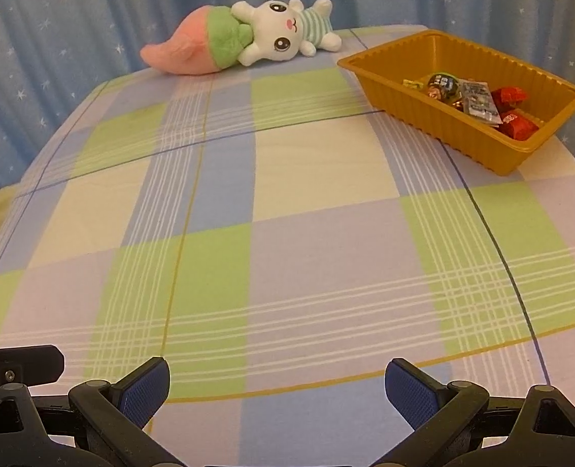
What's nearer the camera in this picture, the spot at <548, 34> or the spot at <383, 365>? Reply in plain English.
The spot at <383, 365> is in front.
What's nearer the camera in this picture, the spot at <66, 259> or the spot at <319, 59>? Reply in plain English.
The spot at <66, 259> is in front.
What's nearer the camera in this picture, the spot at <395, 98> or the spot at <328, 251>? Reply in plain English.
The spot at <328, 251> is in front.
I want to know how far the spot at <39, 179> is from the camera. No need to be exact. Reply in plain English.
54 centimetres or so.
